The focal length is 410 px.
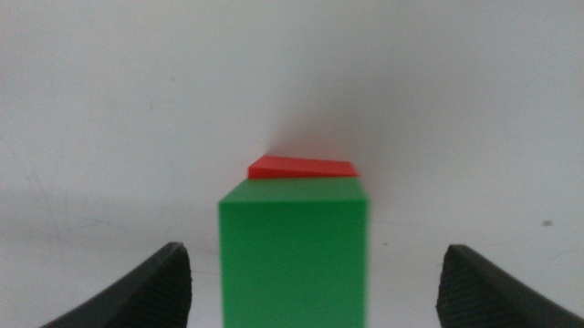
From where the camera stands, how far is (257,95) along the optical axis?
22.5 centimetres

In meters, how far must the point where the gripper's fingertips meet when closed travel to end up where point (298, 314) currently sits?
0.027

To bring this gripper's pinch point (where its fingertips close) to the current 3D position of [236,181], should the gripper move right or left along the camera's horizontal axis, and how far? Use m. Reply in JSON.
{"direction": "left", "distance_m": 0.035}

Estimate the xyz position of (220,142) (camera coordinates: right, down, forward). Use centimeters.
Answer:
(-3.7, -1.3, 23.0)

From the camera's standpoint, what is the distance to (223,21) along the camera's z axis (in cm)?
22.2

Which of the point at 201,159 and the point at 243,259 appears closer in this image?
the point at 243,259

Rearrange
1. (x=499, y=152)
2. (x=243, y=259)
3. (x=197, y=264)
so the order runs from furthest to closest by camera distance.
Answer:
1. (x=197, y=264)
2. (x=499, y=152)
3. (x=243, y=259)

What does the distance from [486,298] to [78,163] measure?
0.725ft

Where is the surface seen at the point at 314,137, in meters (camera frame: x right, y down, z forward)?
(0.016, -0.016, 0.225)

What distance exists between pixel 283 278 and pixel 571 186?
6.80 inches

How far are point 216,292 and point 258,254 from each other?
0.384 ft

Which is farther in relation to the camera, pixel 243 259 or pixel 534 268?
pixel 534 268

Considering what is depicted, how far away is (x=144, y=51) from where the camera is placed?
0.228 metres

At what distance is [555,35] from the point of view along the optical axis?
0.209m

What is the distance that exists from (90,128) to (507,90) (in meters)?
0.227

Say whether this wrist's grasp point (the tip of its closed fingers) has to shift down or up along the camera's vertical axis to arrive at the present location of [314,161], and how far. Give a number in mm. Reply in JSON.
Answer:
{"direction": "up", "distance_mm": 34}

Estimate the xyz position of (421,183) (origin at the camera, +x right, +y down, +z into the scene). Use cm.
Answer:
(7.3, 0.9, 22.3)

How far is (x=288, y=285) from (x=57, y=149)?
0.173 meters

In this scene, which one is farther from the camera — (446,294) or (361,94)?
(361,94)

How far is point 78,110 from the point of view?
9.24 inches

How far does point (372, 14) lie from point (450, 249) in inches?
5.70

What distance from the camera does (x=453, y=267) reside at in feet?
0.356

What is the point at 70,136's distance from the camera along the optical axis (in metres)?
0.236

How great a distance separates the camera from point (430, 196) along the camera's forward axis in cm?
22.4

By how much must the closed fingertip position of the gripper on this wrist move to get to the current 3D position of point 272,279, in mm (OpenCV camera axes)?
(-12, 6, 18)

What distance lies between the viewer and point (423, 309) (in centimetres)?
23.0

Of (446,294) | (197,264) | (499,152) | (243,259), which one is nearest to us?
(446,294)
